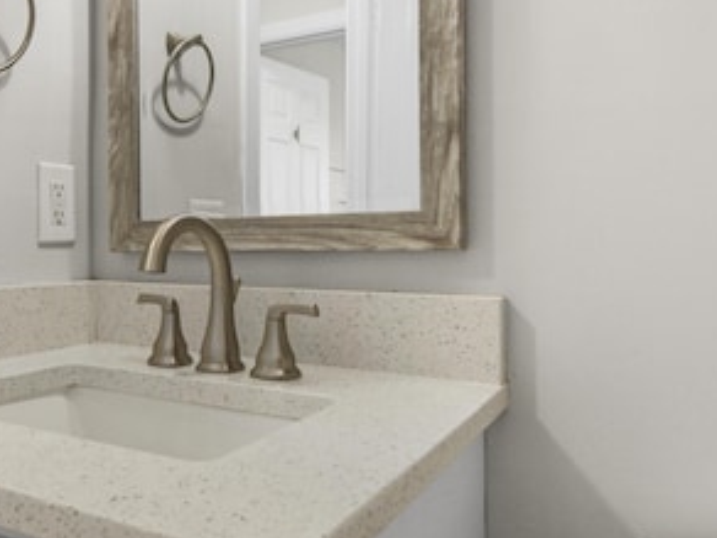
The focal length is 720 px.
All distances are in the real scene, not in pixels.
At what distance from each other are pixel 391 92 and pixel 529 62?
0.17 metres

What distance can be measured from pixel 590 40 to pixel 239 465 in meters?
0.64

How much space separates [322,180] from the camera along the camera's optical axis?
40.5 inches

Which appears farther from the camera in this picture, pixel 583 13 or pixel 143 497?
pixel 583 13

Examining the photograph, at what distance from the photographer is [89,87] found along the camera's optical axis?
1.17m

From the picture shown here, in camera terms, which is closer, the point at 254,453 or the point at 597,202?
the point at 254,453

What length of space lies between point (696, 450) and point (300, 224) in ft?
1.72

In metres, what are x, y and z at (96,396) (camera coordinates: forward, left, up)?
(0.96, 0.37, -0.18)

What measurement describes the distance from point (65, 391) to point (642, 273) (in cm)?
74

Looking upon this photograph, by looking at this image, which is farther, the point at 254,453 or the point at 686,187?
the point at 686,187

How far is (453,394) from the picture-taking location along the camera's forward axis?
0.87 m

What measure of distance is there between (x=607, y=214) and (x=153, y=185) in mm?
660

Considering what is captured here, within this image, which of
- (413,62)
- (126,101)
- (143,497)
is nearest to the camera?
(143,497)

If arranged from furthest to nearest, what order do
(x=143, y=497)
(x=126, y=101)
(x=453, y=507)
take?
(x=126, y=101)
(x=453, y=507)
(x=143, y=497)

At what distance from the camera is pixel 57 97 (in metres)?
1.10

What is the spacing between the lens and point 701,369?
0.87 metres

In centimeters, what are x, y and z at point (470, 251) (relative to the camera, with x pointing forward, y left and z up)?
(96, -13, 2)

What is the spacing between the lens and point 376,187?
3.26 ft

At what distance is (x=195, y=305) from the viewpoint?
1072 mm

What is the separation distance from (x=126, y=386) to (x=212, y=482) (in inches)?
18.5

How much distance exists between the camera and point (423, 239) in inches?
37.7

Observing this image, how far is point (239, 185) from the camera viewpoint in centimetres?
109

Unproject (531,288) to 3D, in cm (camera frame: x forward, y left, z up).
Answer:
(93, -20, -2)
